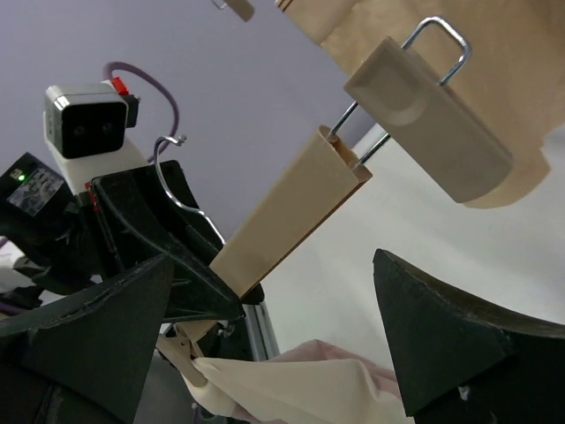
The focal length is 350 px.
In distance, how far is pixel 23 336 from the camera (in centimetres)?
6.7

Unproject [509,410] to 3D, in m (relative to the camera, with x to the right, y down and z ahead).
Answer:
(0.041, 0.036, 0.063)

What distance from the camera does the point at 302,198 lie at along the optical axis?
15.2 cm

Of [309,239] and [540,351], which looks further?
[309,239]

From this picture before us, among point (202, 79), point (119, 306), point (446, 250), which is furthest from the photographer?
point (202, 79)

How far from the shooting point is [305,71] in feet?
2.268

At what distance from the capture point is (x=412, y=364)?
0.345ft

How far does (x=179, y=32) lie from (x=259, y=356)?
56.7 centimetres

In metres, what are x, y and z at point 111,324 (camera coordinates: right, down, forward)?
(-0.049, 0.031, 0.098)

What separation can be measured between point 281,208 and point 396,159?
0.506 metres

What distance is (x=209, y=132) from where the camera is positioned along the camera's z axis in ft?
2.275

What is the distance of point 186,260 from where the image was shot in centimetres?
21.1

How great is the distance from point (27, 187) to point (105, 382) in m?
0.223

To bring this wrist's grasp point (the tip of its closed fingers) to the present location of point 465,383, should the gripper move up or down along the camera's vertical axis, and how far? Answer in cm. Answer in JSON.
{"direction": "down", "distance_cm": 1.7}

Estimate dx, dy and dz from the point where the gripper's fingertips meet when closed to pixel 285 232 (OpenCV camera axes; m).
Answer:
(0.006, -0.011, 0.016)

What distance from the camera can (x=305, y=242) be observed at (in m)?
0.667

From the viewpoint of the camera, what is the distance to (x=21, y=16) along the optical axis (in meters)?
0.531

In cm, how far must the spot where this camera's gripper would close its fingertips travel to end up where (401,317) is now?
5.8

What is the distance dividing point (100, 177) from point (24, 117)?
0.510 m

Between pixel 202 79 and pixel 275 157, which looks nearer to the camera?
pixel 202 79

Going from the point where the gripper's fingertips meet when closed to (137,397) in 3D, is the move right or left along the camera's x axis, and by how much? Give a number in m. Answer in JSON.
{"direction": "left", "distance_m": 0.043}

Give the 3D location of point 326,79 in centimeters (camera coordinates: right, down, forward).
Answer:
(8.5, -27.4, 70.9)

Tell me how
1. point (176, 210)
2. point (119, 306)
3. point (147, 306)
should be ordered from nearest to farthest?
point (119, 306), point (147, 306), point (176, 210)

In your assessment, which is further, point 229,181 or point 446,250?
point 229,181

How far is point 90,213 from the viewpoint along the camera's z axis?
22.6 cm

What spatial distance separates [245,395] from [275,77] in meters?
0.582

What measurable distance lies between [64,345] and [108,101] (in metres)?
0.191
